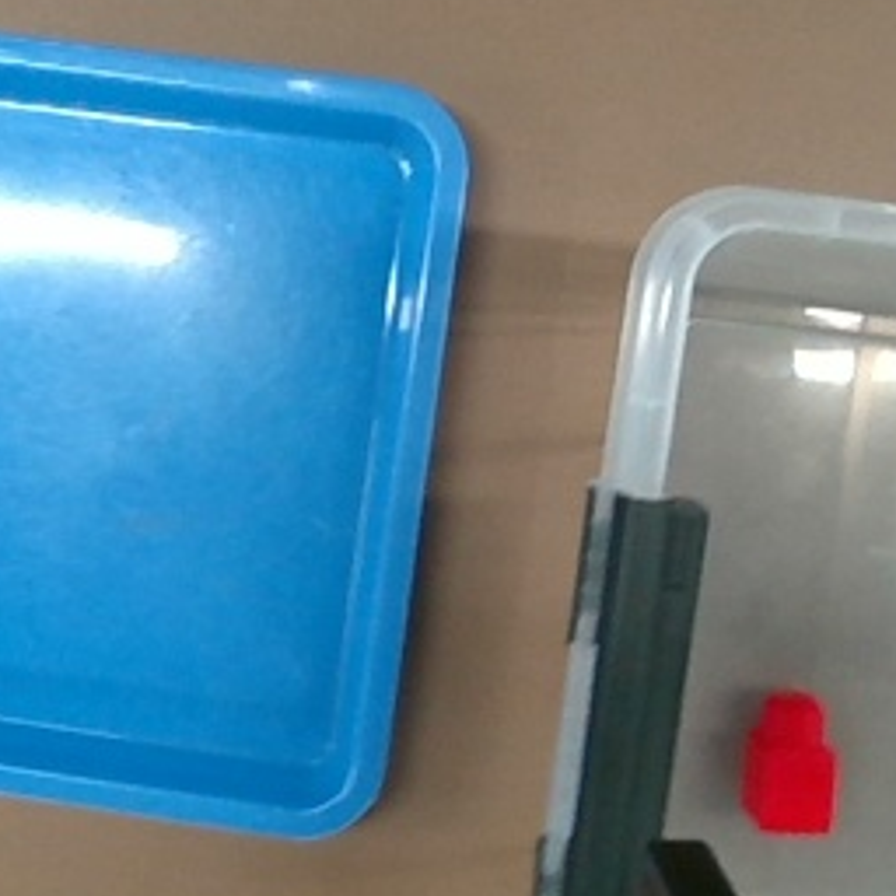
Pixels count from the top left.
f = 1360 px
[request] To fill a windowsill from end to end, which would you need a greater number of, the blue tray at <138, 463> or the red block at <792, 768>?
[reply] The red block
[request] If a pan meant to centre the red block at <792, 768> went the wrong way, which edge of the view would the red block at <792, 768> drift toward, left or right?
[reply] Right
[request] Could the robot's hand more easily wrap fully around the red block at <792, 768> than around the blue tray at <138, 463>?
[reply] Yes
